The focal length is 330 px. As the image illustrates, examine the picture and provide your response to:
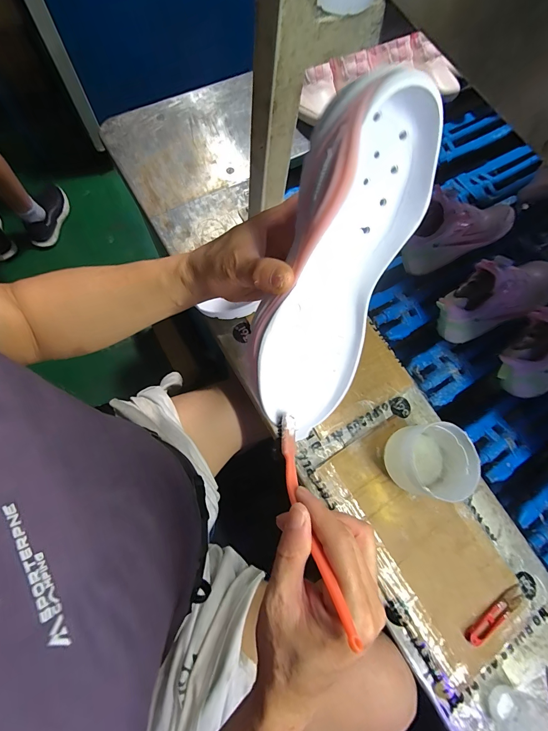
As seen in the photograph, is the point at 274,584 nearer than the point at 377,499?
Yes

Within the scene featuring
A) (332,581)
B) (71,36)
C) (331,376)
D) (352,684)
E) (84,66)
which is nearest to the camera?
(332,581)

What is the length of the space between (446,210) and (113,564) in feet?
2.189

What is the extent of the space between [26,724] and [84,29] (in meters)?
1.729

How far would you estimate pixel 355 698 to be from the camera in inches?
15.07

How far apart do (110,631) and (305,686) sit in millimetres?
126

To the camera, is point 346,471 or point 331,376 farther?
point 346,471

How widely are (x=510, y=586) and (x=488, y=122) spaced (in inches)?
36.86

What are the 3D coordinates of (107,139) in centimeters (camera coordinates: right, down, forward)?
(-30.3, -41.3, 58.4)

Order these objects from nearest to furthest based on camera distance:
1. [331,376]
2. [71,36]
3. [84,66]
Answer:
[331,376] < [71,36] < [84,66]

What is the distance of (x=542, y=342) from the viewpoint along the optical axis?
21.09 inches

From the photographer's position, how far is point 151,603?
9.70 inches

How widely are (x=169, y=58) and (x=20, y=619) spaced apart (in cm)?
186.4

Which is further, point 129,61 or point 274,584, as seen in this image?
point 129,61

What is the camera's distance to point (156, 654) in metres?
0.234

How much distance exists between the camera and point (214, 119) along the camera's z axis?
2.048 feet

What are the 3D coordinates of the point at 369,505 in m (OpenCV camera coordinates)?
(0.135, 0.196, 0.464)

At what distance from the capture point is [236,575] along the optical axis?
498 millimetres

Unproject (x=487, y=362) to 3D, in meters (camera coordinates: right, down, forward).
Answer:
(0.386, -0.007, 0.589)

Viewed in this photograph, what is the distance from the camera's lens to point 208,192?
0.583m

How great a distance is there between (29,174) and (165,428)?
5.583ft

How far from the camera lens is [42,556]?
191 millimetres

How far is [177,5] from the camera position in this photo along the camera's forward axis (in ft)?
3.737
